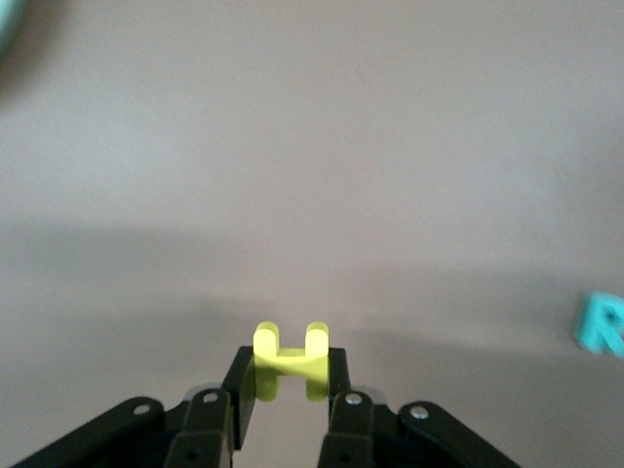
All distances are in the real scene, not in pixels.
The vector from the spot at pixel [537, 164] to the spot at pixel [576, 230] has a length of 49 mm.
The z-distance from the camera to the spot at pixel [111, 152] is 240 mm.
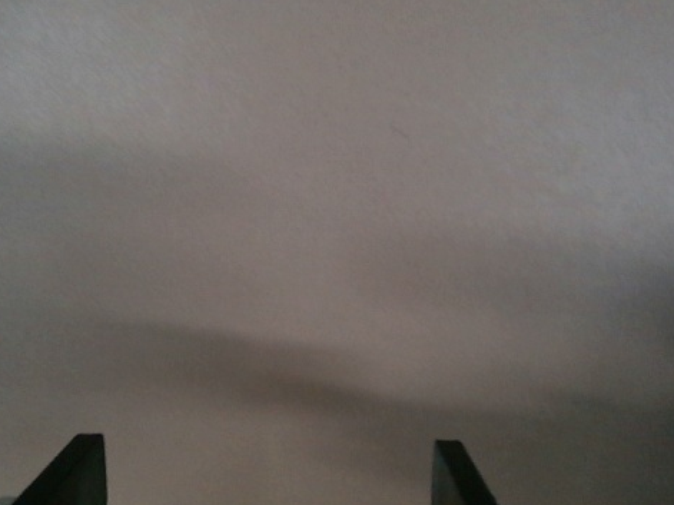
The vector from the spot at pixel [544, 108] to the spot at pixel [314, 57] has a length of 92 mm.
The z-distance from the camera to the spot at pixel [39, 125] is 223 mm.
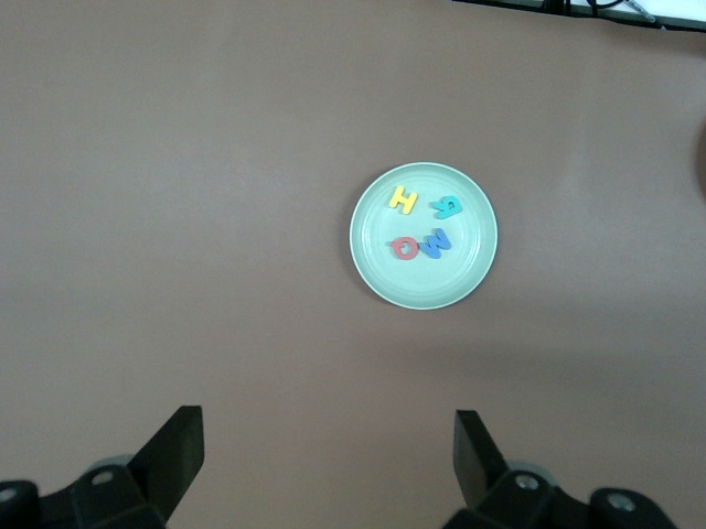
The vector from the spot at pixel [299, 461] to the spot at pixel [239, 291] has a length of 265 mm.
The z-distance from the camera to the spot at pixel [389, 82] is 590 mm.
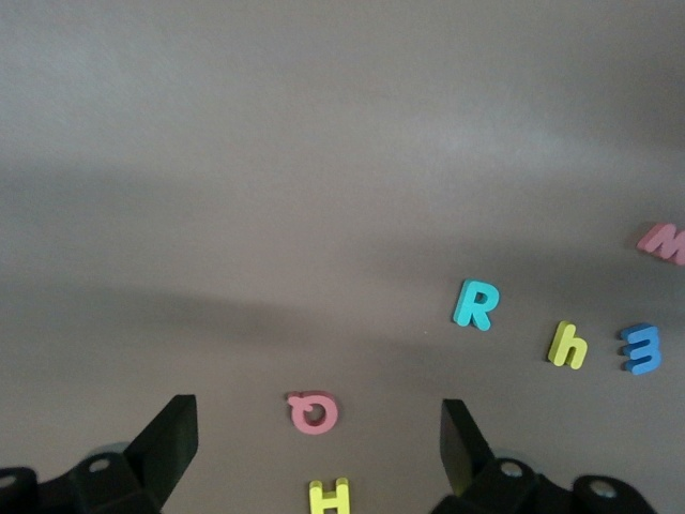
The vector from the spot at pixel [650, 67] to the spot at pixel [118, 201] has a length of 358 mm.
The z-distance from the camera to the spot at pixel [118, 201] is 262 mm.
